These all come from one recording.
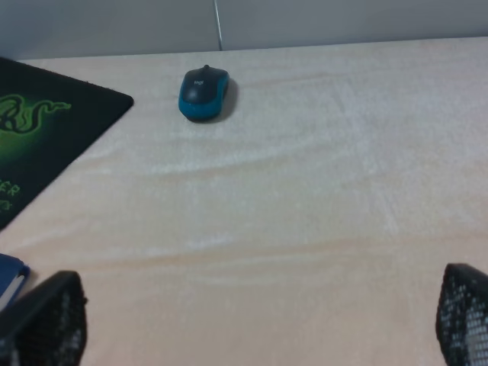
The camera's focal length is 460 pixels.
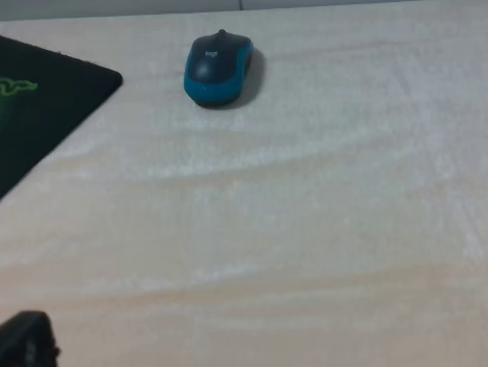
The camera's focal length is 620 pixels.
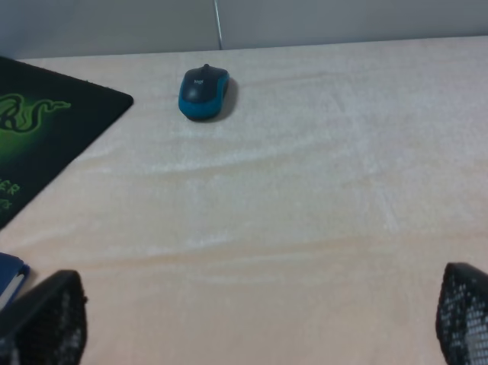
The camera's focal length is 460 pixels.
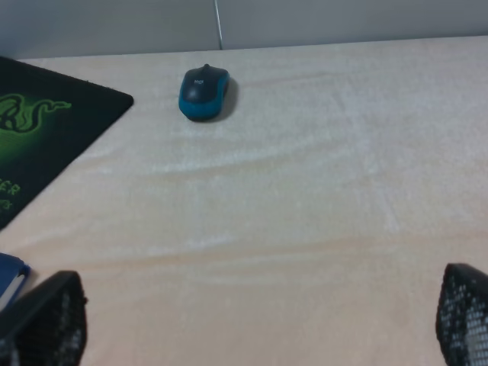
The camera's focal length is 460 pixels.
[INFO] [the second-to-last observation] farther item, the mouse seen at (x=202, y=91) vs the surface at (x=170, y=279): mouse seen at (x=202, y=91)
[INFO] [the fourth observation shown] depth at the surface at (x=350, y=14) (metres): 0.637
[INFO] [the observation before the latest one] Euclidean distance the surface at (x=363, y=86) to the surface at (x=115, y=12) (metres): 0.351
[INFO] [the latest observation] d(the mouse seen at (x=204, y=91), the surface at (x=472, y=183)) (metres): 0.308
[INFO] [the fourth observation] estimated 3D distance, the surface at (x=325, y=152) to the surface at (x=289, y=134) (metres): 0.051
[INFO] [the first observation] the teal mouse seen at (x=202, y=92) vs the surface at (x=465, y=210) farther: teal mouse seen at (x=202, y=92)
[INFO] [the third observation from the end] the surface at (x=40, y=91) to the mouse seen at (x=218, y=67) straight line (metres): 0.181
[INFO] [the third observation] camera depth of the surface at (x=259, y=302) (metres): 0.393
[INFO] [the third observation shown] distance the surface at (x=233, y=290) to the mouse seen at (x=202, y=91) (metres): 0.253
